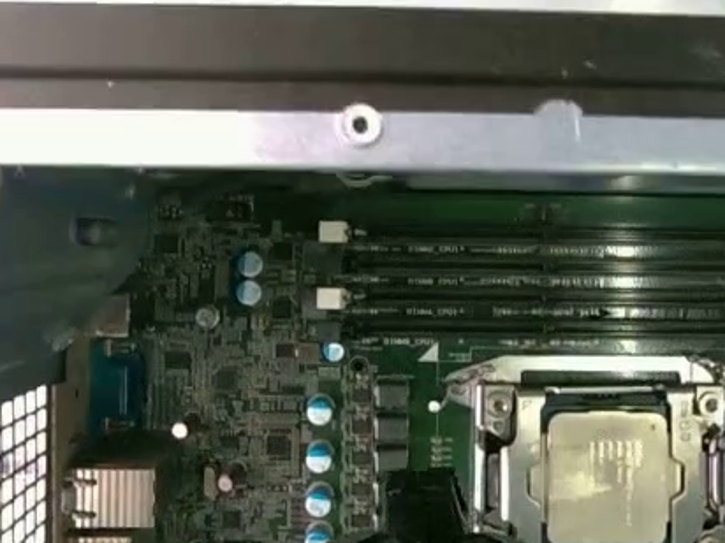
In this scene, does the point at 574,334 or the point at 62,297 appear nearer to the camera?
the point at 62,297

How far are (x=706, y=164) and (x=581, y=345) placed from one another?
0.157m

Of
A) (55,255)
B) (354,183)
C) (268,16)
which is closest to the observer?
(268,16)

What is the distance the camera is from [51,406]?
0.194 m

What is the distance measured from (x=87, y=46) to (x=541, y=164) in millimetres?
53

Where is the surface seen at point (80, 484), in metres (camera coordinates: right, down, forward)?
(-0.079, 0.059, 0.200)

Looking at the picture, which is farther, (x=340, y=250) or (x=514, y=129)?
(x=340, y=250)

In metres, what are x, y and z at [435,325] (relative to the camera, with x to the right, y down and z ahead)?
(0.024, 0.017, 0.229)

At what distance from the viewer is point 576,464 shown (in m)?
0.224

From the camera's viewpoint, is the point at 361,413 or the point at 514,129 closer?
the point at 514,129

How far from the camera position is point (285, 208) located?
228 millimetres

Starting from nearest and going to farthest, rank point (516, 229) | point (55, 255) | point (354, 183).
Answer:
point (55, 255)
point (354, 183)
point (516, 229)

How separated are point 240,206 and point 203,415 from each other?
6.9 cm

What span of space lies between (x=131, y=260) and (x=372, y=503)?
4.45 inches

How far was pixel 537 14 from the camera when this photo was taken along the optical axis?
0.076m

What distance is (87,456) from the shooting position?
20.8 cm

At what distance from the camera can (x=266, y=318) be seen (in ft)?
0.750

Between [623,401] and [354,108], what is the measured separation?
0.591 ft

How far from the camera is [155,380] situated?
0.753 ft

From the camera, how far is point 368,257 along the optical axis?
225 mm

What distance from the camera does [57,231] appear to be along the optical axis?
0.127m

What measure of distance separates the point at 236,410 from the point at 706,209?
0.168m

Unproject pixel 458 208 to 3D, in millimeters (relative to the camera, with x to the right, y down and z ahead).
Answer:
(31, -21, 227)
